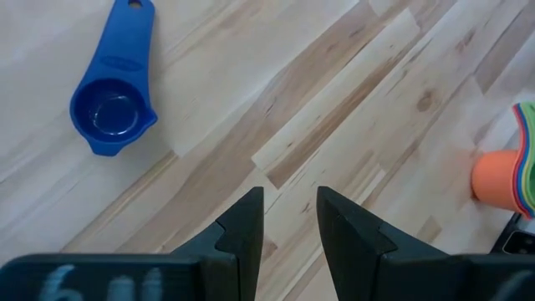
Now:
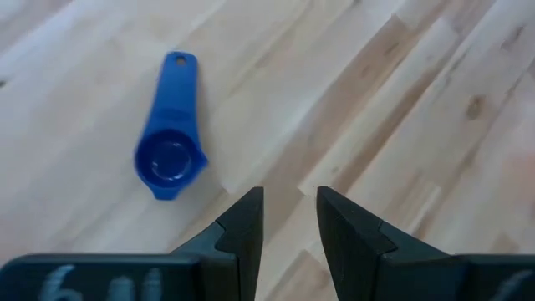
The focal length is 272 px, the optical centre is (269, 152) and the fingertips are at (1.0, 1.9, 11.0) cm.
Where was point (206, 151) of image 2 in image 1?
[156, 109]
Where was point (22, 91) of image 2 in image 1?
out of view
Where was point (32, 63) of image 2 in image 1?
out of view
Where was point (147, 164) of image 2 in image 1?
[87, 115]
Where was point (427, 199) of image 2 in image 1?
[372, 180]
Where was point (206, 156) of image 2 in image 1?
[156, 114]
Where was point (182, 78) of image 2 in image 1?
[136, 24]
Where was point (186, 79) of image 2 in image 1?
[141, 27]
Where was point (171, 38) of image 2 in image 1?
out of view
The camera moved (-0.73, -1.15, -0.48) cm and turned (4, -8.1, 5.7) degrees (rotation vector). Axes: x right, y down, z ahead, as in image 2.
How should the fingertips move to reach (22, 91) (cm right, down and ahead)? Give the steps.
Match in image 1: out of view, so can't triangulate
Depth ≈ 22.5 cm
Right of the camera ≈ -20.7 cm
Down from the camera ≈ -5.1 cm
From the fingertips = (right, down, depth) - fingertips = (-20.7, -5.1, 22.5) - (1.0, 1.9, 11.0) = (-21.7, -7.0, 11.5) cm
Would closing now pinch that exact spot? no
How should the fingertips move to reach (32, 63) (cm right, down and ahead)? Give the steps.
Match in image 1: out of view, so can't triangulate
Depth ≈ 22.8 cm
Right of the camera ≈ -20.2 cm
Down from the camera ≈ -7.6 cm
From the fingertips = (right, down, depth) - fingertips = (-20.2, -7.6, 22.8) - (1.0, 1.9, 11.0) = (-21.2, -9.5, 11.8) cm
Would closing now pinch that exact spot? no
